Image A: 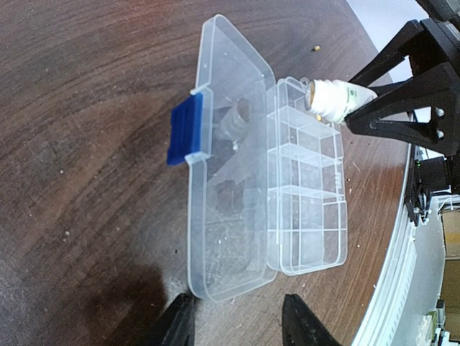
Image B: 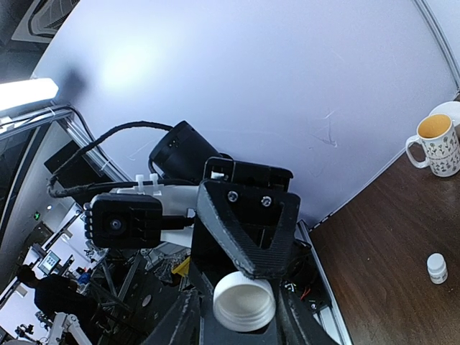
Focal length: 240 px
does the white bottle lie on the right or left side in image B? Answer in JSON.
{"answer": "right"}
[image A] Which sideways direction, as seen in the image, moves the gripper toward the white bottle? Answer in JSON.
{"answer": "right"}
